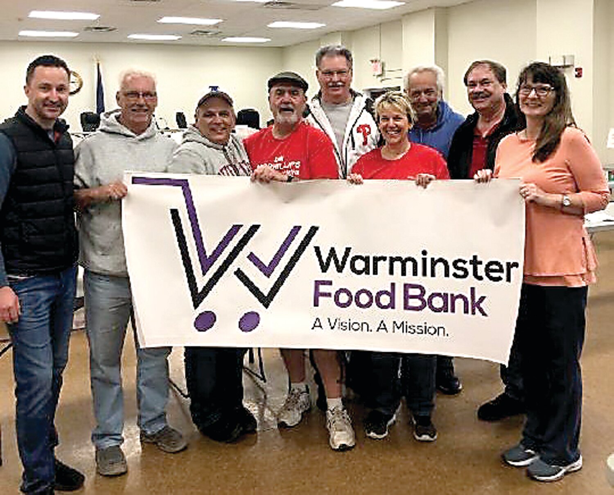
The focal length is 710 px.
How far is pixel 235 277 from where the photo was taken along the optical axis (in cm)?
268

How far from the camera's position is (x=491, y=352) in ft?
8.53

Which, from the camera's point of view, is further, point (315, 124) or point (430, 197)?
point (315, 124)

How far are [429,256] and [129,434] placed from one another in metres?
1.47

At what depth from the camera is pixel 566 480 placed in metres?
2.55

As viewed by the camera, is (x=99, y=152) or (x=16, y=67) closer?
(x=99, y=152)

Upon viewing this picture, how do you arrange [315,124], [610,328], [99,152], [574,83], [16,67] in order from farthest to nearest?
[16,67] > [574,83] > [610,328] > [315,124] > [99,152]

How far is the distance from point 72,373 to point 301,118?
201 cm

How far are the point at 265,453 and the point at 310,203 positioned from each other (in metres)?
1.01

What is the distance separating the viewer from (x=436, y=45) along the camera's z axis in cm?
1154

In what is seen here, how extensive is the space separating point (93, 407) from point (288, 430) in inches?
34.8

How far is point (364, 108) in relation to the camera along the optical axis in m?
3.14

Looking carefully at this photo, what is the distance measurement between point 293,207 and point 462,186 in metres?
0.62

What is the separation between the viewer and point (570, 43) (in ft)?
29.5

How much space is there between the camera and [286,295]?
8.77 ft

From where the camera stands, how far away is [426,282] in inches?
103

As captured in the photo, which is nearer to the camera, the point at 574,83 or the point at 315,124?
the point at 315,124

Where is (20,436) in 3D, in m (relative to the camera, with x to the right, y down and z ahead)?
(-0.95, 0.63, 2.36)

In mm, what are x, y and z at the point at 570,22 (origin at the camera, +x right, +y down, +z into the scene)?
(3311, -2830, 8953)

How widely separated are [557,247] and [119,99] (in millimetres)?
1622

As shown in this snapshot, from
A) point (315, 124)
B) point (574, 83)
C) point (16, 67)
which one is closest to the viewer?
point (315, 124)

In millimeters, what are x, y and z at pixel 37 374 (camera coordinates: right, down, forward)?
(-877, 414, 2322)

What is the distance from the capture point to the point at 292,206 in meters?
2.65
